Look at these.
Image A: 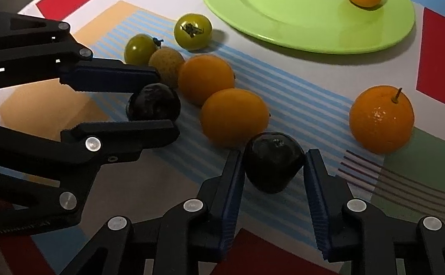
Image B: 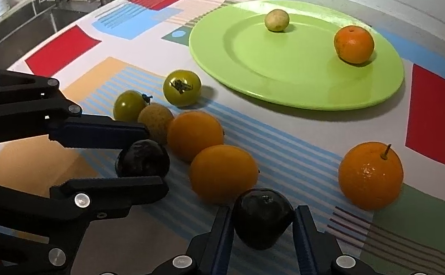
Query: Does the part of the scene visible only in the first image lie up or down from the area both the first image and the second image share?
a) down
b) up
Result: a
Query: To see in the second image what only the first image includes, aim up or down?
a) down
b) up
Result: a
